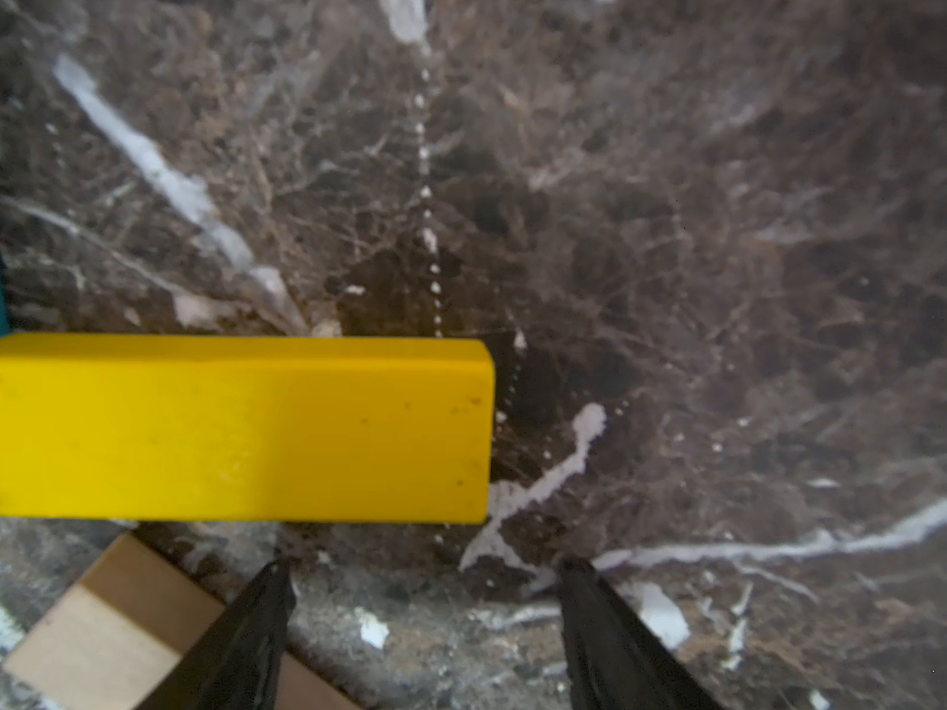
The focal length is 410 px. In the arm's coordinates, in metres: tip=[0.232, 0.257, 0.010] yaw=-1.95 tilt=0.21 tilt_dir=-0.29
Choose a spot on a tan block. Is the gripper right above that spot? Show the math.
Tan block: pixel (100, 629)
Spot straight below the gripper: (425, 580)
Offset right in the picture ≈ -0.066 m
Offset up in the picture ≈ 0.002 m
Picture right, in the arm's axes = (cos(yaw), sin(yaw)) = (cos(-1.95), sin(-1.95)) = (-0.370, -0.929)
Picture up, in the arm's axes = (-sin(yaw), cos(yaw)) = (0.929, -0.370)
Move = offset right · picture right + offset up · picture up = -0.066 · (-0.370, -0.929) + 0.002 · (0.929, -0.370) = (0.026, 0.061) m
Target = tip + move = (0.232, 0.257) + (0.026, 0.061) = (0.258, 0.318) m
Distance to move = √(0.026² + 0.061²) = 0.066 m
Lined up (within 0.02 m)? 0.066 ≥ 0.02, so no
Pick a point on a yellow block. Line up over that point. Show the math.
Yellow block: pixel (224, 428)
Spot straight below the gripper: (425, 580)
Offset right in the picture ≈ -0.034 m
Offset up in the picture ≈ 0.045 m
Picture right, in the arm's axes = (cos(yaw), sin(yaw)) = (cos(-1.95), sin(-1.95)) = (-0.370, -0.929)
Picture up, in the arm's axes = (-sin(yaw), cos(yaw)) = (0.929, -0.370)
Move = offset right · picture right + offset up · picture up = -0.034 · (-0.370, -0.929) + 0.045 · (0.929, -0.370) = (0.054, 0.015) m
Target = tip + move = (0.232, 0.257) + (0.054, 0.015) = (0.286, 0.272) m
Distance to move = √(0.054² + 0.015²) = 0.056 m
Lined up already (within 0.02 m)? 0.056 ≥ 0.02, so no
